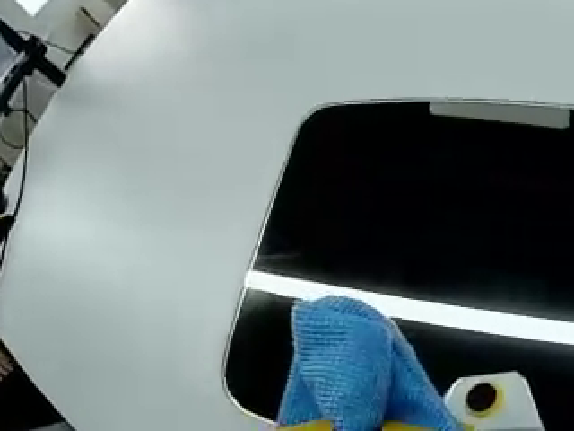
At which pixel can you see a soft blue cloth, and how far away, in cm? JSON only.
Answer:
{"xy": [348, 356], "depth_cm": 10.1}

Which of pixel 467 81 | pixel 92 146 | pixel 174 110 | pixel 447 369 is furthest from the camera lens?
pixel 92 146

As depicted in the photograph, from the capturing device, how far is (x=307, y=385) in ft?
0.34

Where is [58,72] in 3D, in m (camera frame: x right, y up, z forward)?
(-0.591, 0.374, 0.788)

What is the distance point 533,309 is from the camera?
0.369 feet

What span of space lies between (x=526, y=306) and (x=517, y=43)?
16.1cm

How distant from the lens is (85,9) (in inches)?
155.26

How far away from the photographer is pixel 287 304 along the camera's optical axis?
0.16 metres

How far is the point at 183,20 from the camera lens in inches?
16.76

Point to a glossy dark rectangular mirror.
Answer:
(513, 230)

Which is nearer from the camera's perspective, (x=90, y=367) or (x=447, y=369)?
(x=447, y=369)

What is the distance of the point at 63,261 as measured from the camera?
0.962ft

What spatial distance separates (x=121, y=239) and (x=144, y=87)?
19.4cm

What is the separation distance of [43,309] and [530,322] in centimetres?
35.5

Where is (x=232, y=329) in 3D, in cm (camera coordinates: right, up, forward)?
(-2.7, -5.3, 17.1)

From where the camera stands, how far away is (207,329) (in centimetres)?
18.5

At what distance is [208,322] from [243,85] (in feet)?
0.58

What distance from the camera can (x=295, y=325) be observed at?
0.12 metres

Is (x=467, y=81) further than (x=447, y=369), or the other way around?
(x=467, y=81)
